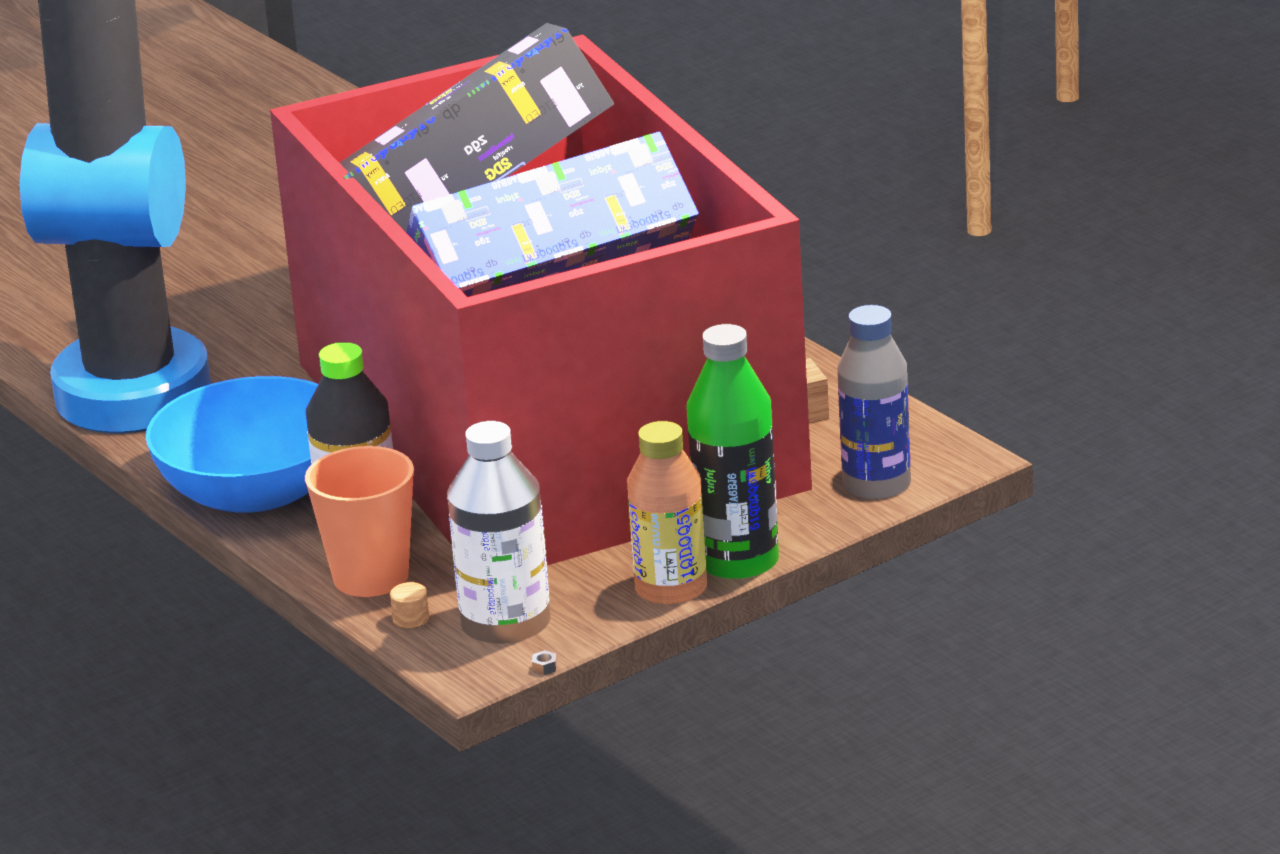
Any idea how far the nut @ column 544, row 662 is from the spot at column 840, row 422 (metres)? -> The spot at column 840, row 422 lies at a distance from the nut @ column 544, row 662 of about 0.32 m.
Give me the depth of the cylinder @ column 409, row 605. Answer in metres. -> The estimated depth of the cylinder @ column 409, row 605 from the camera is 2.80 m.
How far back from the lens is the spot at column 32, row 29 (metres)? -> Looking through the camera, the spot at column 32, row 29 is about 3.78 m away.
How far away from the viewer does the spot at column 148, row 326 sit (metres)? -> The spot at column 148, row 326 has a depth from the camera of 3.07 m.
Need depth of the nut @ column 544, row 662 from the camera. Answer in metres. -> The nut @ column 544, row 662 lies at roughly 2.74 m from the camera.
How far does the spot at column 468, row 418 lie from the point of view of this shot (metres)? -> Relative to the camera, the spot at column 468, row 418 sits at a depth of 2.79 m.
Depth of the bottle @ column 873, row 408 from the viewer (metres)? -> Relative to the camera, the bottle @ column 873, row 408 sits at a depth of 2.89 m.
Say whether the spot at column 804, row 405 is located less than 5 m from the camera that shot this. Reply YES or NO. -> YES
